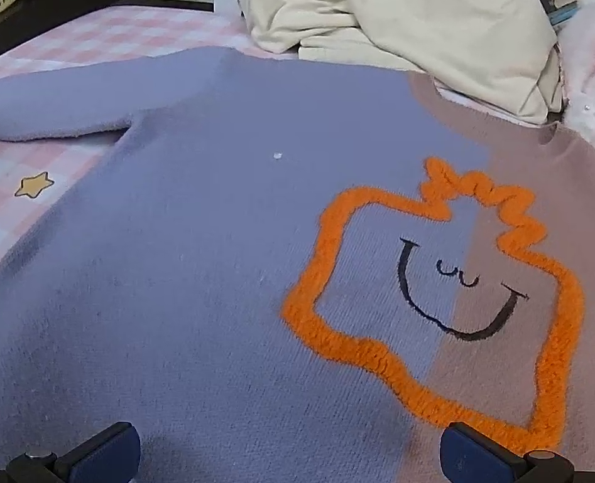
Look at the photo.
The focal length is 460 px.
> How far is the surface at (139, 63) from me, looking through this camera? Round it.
around 36 centimeters
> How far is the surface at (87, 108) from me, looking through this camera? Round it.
around 31 centimeters
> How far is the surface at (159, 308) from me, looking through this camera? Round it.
around 19 centimeters
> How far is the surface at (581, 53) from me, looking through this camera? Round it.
around 33 centimeters
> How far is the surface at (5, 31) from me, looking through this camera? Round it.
around 43 centimeters
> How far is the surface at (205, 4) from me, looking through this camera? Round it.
around 55 centimeters
